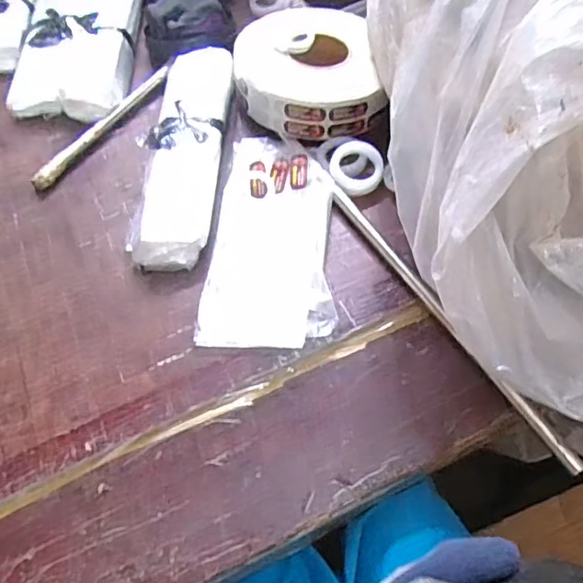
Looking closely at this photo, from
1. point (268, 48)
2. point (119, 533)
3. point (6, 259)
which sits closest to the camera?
point (119, 533)

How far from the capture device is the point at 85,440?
1.560 feet

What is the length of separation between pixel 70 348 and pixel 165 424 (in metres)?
0.12

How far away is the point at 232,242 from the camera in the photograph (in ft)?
1.90

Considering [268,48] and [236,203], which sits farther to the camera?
[268,48]

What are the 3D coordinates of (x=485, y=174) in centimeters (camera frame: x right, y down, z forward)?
(11.2, -6.8, 32.0)

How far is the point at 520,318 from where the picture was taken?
325mm

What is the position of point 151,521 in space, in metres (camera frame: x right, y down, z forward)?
(-0.111, 0.182, 0.437)

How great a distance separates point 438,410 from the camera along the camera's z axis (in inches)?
18.75

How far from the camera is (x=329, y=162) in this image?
62.6cm

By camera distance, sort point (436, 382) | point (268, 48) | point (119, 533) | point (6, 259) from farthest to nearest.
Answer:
point (268, 48) > point (6, 259) > point (436, 382) > point (119, 533)

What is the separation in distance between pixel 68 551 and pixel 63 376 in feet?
0.49

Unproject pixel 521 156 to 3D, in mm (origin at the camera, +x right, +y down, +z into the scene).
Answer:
(126, -74, 303)

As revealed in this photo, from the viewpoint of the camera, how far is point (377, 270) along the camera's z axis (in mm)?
558

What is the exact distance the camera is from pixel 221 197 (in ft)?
2.02

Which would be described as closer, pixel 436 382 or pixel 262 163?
pixel 436 382

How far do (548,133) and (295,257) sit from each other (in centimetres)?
30.3

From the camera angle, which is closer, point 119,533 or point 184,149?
point 119,533

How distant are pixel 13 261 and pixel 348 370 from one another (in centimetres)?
37.0

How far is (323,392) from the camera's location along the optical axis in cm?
48.9

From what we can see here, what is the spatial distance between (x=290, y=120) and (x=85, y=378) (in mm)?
359

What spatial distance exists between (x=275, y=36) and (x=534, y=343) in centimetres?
53.0

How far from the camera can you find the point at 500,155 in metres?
0.31
